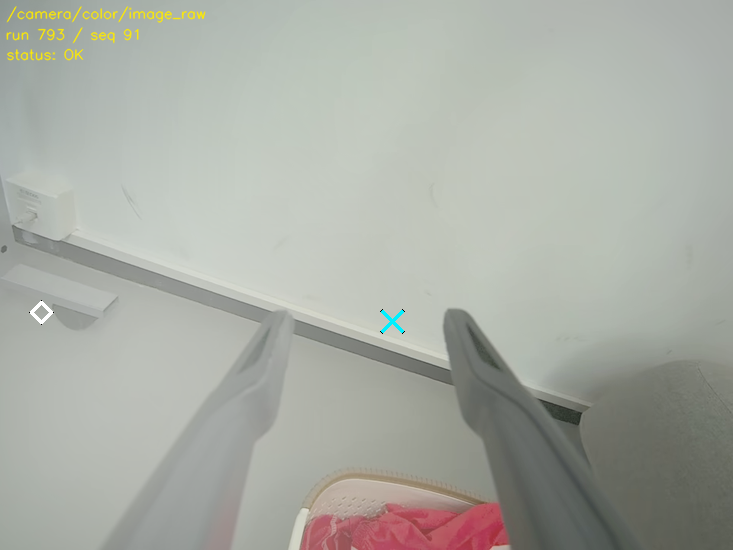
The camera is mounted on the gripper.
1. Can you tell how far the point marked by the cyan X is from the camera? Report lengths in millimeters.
731 mm.
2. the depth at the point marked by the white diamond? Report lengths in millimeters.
598 mm.
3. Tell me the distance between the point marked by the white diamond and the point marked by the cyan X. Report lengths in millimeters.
612 mm.
